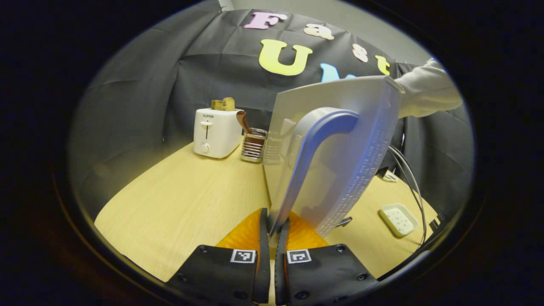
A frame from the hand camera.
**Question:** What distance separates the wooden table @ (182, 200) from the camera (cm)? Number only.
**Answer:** 22.5

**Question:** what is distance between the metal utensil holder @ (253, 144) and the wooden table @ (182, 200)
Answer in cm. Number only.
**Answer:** 30.4

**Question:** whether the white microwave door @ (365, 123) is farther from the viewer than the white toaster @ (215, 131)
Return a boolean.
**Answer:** False

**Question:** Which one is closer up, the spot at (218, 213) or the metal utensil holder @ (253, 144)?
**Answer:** spot at (218, 213)

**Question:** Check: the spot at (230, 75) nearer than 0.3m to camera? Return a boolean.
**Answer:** False

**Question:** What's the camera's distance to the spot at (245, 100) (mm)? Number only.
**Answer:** 761

